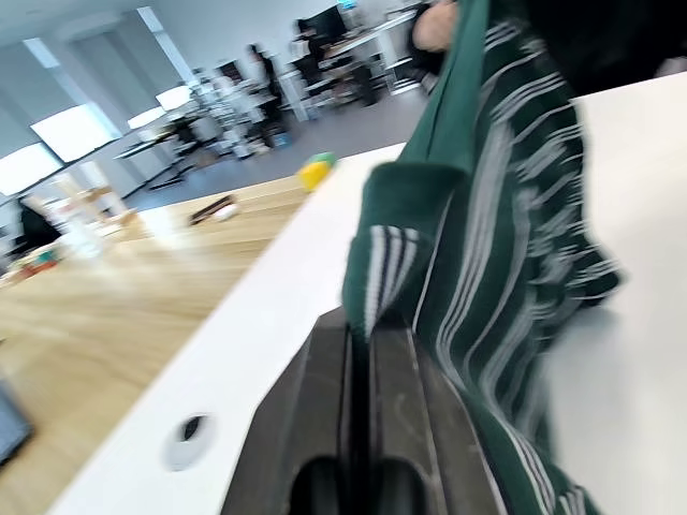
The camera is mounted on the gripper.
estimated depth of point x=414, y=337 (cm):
7.1
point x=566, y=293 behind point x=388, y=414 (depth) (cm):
16.0
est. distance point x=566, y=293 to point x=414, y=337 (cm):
19.7
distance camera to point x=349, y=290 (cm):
7.9
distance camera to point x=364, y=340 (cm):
7.5
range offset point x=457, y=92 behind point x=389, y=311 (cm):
2.1
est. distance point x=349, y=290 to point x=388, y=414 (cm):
3.1
